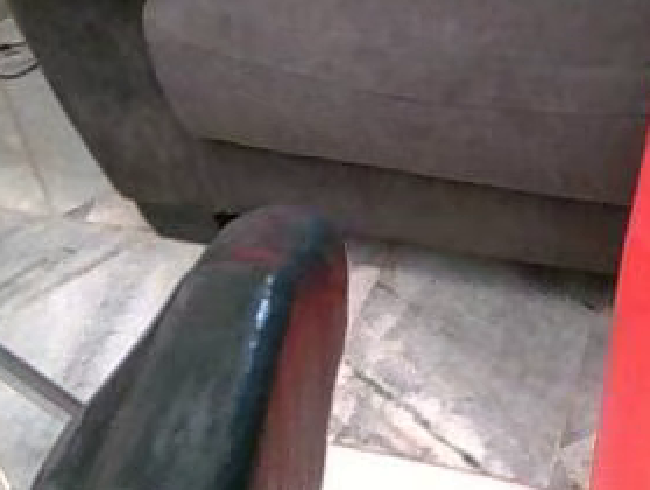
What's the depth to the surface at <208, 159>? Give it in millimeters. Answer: 1168 mm.
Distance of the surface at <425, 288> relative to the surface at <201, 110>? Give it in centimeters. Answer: 35.9 cm.
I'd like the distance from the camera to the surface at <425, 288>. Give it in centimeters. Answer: 119.7 cm.
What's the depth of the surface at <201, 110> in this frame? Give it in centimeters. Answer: 107.0 cm.
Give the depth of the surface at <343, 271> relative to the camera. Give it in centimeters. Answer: 9.6 cm.
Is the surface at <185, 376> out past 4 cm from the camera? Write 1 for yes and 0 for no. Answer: 1
